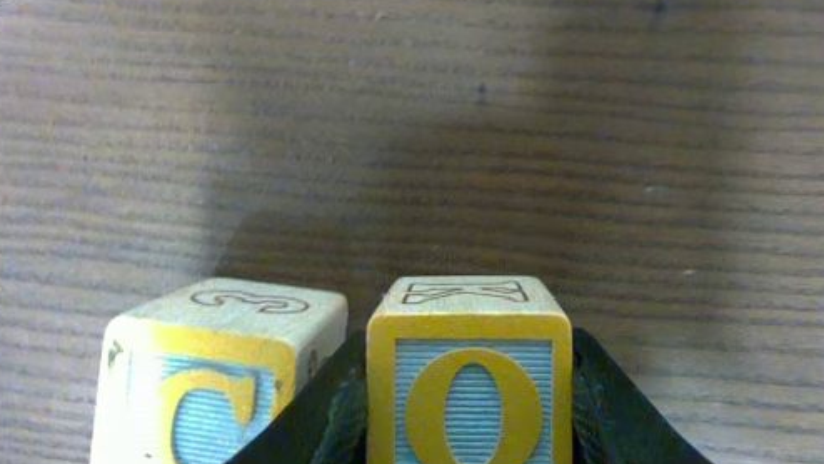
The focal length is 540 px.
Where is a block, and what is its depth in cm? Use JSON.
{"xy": [467, 332], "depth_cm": 7.3}
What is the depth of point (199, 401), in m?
0.081
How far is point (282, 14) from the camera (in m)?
0.109
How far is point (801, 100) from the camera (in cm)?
10.5
